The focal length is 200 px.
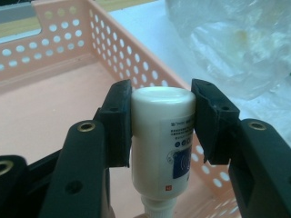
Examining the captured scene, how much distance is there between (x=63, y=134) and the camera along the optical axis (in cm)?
22.1

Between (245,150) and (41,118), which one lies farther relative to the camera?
(41,118)

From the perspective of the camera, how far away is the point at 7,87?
25.3 centimetres

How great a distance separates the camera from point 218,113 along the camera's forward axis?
78 millimetres

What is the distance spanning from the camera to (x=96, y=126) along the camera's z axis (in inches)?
3.08

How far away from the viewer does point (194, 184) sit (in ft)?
0.636

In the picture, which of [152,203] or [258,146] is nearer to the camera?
[258,146]

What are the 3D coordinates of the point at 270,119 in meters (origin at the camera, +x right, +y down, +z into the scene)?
(0.163, 0.014, 0.251)

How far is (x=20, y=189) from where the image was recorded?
5.8 cm

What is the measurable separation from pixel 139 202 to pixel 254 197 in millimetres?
142

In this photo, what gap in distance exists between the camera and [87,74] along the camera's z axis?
0.278m

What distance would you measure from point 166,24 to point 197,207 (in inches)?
12.51

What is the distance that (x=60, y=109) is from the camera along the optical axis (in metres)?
0.240

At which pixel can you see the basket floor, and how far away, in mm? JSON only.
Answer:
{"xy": [26, 122], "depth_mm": 226}

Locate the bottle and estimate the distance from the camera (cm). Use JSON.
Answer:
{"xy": [164, 136], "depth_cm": 9.1}

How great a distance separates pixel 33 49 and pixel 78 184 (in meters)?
0.256

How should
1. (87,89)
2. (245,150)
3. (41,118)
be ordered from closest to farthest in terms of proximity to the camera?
(245,150), (41,118), (87,89)

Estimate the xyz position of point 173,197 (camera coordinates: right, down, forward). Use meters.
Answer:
(0.014, 0.044, 0.097)
